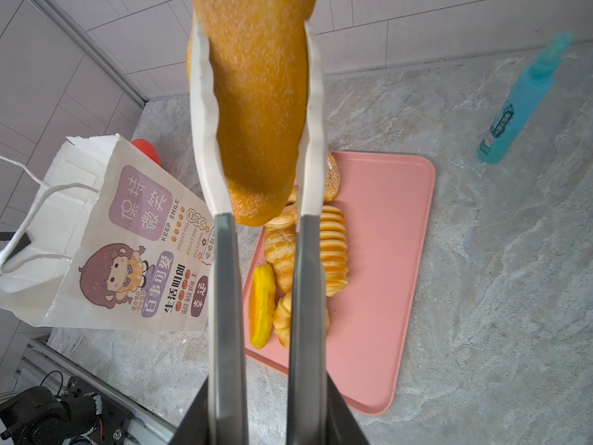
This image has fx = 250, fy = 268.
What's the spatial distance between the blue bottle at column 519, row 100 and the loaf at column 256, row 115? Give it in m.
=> That's roughly 0.373 m.
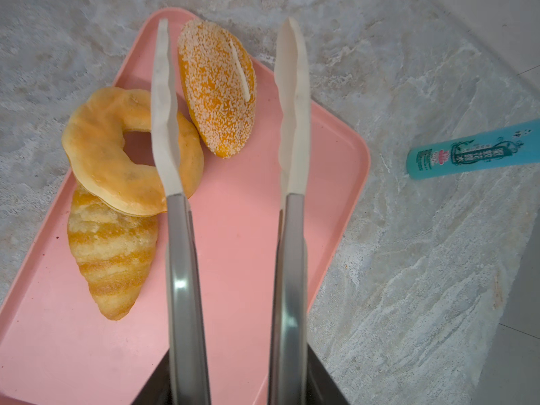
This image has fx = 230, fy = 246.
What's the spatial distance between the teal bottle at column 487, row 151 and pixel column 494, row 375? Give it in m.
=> That's roughly 0.342 m.
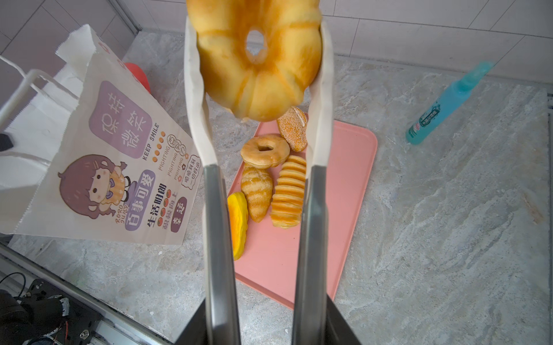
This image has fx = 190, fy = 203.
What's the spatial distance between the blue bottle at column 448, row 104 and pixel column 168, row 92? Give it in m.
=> That's roughly 0.643 m.
